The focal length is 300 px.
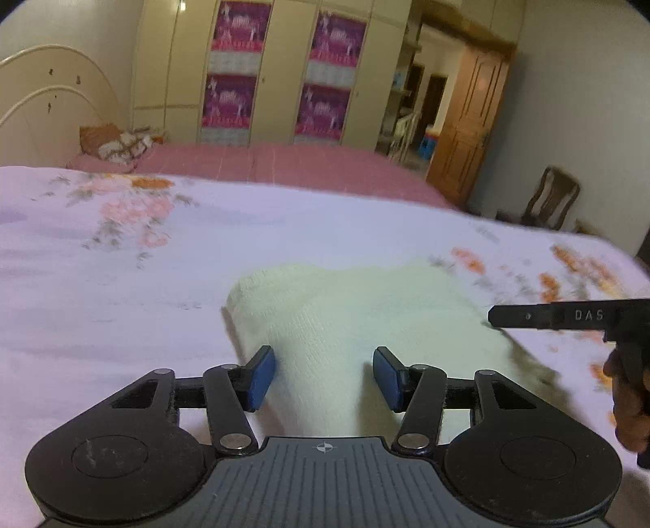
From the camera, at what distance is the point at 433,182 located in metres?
3.351

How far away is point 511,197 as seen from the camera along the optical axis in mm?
2489

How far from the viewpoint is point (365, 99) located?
2.125 meters

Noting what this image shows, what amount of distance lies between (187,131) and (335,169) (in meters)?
1.325

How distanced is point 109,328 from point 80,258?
88 millimetres

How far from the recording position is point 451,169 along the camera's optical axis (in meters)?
3.001

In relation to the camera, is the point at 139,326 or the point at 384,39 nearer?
the point at 139,326

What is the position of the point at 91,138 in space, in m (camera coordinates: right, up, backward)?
(-1.161, 0.705, -1.074)

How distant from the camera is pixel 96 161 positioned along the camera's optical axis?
3.535 feet

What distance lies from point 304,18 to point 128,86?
136.2 cm

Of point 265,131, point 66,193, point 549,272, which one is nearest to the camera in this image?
point 66,193

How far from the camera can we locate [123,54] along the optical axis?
4.165ft

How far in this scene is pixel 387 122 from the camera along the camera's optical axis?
2656 millimetres

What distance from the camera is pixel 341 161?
5.277 ft

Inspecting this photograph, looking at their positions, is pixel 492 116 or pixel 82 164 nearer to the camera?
pixel 82 164

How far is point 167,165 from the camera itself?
1.316 m

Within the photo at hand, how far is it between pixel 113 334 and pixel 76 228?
0.140 metres

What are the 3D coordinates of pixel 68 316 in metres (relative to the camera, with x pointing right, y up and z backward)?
(-0.187, -0.027, -0.164)

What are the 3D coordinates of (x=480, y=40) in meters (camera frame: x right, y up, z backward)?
(1.677, 2.538, -2.138)

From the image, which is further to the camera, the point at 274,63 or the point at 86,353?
the point at 274,63

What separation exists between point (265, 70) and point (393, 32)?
1.066 m

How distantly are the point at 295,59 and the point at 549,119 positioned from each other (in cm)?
224.2

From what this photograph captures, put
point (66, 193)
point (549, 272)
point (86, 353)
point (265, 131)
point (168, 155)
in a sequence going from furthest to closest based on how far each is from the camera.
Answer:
1. point (265, 131)
2. point (168, 155)
3. point (549, 272)
4. point (66, 193)
5. point (86, 353)
